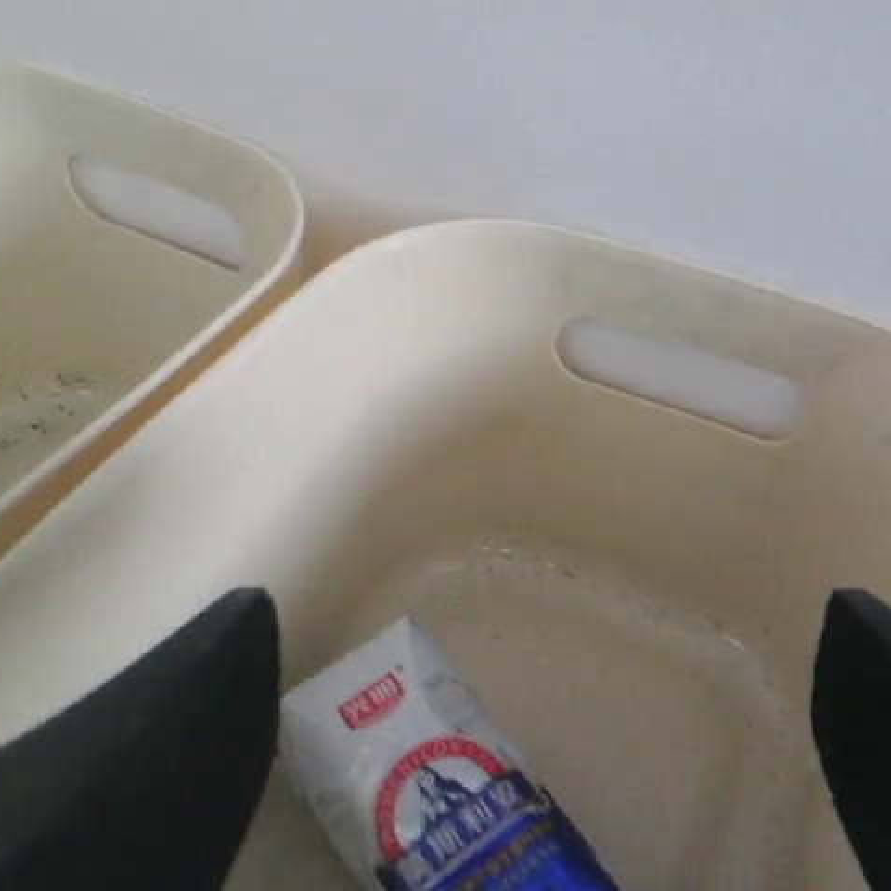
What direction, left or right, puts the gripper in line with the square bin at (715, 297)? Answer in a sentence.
To bring the tool in line with the square bin at (715, 297), nudge it right.

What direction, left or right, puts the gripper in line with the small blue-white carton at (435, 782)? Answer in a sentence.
To bring the tool in line with the small blue-white carton at (435, 782), nudge it left.

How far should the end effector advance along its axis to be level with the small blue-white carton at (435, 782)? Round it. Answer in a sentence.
The gripper's remaining advance to be level with the small blue-white carton at (435, 782) is 8 cm.

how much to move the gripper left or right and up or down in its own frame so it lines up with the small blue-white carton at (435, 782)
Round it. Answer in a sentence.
Aligning the claw with the small blue-white carton at (435, 782) in gripper coordinates takes 3 cm to the left and 10 cm down.

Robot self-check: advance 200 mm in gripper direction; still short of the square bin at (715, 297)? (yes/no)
no

